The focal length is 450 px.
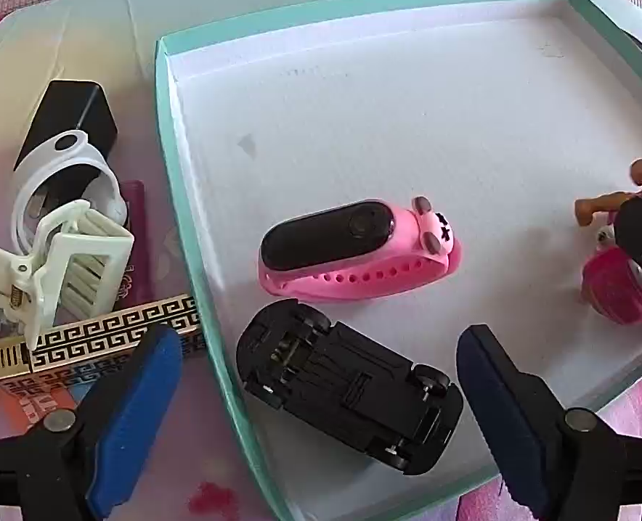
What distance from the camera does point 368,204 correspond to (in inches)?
5.19

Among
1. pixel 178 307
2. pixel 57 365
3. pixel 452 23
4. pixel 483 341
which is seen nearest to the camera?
pixel 483 341

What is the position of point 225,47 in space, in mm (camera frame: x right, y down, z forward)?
(-51, -112, 214)

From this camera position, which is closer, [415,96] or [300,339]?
[300,339]

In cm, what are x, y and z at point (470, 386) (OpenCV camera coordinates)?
(3.7, 3.2, 10.6)

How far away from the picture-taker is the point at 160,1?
10.16 inches

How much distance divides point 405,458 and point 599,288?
9.4 centimetres

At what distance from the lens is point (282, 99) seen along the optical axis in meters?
0.216

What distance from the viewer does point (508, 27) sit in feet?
0.831

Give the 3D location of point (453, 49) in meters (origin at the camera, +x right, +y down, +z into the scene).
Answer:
(0.081, -0.126, 0.239)

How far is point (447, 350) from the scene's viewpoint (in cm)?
16.5

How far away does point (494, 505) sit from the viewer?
14.2 cm

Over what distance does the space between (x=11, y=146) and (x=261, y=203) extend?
0.153 metres

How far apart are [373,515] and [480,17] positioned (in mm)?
284

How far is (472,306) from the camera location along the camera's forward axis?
0.565 ft

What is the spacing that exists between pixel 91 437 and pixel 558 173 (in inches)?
8.75

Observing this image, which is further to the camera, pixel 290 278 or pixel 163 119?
pixel 163 119

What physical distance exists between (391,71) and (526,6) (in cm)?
12.9

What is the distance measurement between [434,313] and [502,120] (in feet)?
0.382

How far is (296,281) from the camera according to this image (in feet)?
0.495

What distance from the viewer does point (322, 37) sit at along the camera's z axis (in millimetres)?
229

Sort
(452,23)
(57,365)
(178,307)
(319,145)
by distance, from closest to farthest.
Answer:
(57,365) → (178,307) → (319,145) → (452,23)

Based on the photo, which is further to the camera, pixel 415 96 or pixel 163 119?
pixel 415 96
